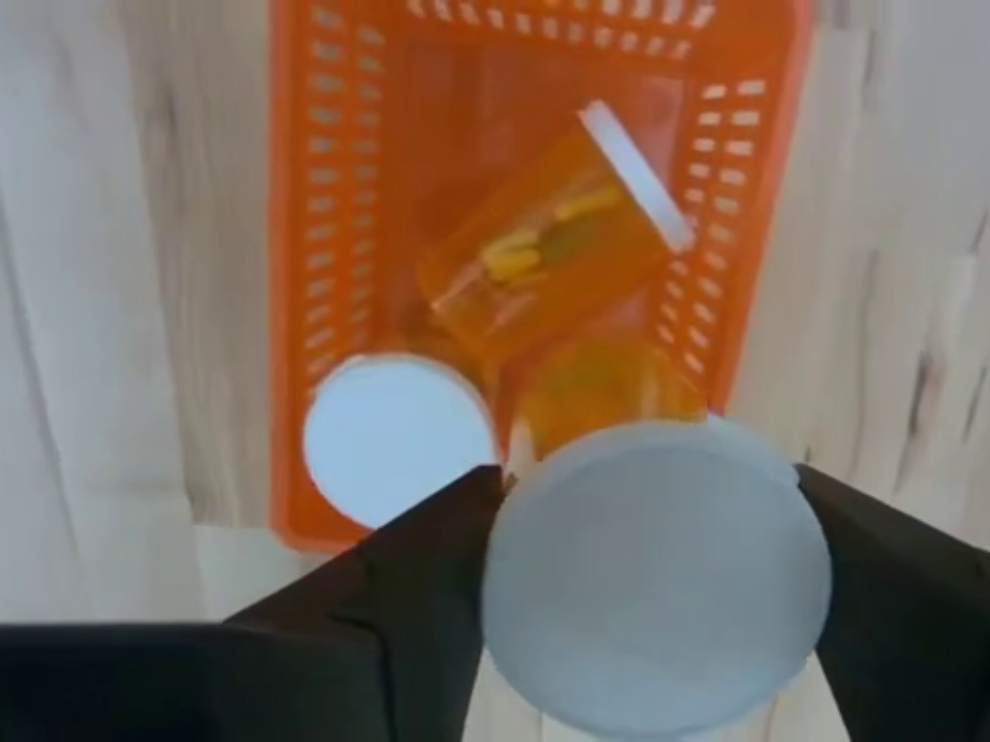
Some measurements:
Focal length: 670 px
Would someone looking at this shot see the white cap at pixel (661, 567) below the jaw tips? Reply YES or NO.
YES.
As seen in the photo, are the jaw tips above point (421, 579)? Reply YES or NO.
YES.
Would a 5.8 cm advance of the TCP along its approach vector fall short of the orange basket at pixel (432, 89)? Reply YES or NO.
YES
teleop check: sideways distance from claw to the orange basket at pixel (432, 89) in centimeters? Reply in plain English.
5.2 cm to the left, approximately.
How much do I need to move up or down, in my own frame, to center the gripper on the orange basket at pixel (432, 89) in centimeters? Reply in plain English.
About 6.5 cm up.
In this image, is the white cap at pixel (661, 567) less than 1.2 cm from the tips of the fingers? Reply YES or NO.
NO
